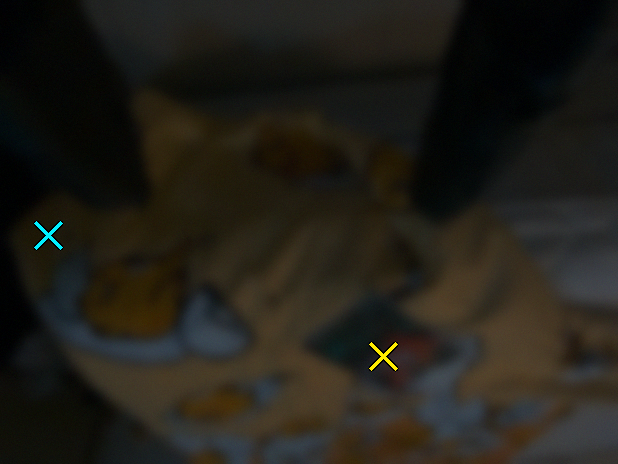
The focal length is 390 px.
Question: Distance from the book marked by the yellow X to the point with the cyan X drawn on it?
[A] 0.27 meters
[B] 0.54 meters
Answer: B

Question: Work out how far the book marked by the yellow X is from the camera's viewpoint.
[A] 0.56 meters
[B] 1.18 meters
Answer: A

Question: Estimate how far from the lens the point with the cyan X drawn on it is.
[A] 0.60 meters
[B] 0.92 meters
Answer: A

